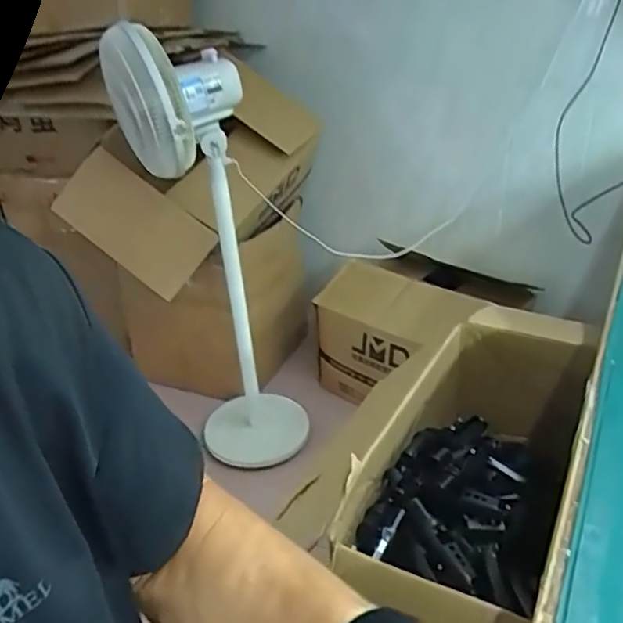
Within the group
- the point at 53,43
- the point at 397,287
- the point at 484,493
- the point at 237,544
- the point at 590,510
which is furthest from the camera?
the point at 397,287

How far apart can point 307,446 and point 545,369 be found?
868 mm

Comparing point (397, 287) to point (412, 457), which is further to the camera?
point (397, 287)

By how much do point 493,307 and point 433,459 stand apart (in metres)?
0.42

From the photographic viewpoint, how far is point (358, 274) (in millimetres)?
1761

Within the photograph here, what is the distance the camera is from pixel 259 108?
1.58m

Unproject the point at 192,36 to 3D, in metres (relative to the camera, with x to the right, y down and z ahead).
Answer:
(-0.328, -0.760, 1.649)

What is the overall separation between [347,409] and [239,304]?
52.5cm

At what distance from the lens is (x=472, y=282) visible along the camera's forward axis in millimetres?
1617

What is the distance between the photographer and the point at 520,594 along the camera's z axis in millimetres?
658

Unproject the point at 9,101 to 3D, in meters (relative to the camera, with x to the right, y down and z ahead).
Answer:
(-0.811, -0.565, 1.605)

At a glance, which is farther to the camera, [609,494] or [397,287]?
[397,287]

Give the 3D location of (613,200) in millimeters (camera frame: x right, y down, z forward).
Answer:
(651, -239, 1289)

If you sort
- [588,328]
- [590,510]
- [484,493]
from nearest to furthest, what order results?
[590,510] → [484,493] → [588,328]

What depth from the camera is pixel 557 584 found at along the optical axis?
0.41 m

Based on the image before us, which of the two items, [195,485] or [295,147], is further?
[295,147]

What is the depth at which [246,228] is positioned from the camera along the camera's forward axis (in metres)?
1.58

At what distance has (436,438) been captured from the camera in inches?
35.54

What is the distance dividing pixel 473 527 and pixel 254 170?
1.16 metres

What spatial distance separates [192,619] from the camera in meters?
0.37

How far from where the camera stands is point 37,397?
9.99 inches

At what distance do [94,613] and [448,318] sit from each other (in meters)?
1.42

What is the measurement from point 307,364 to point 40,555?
1622mm
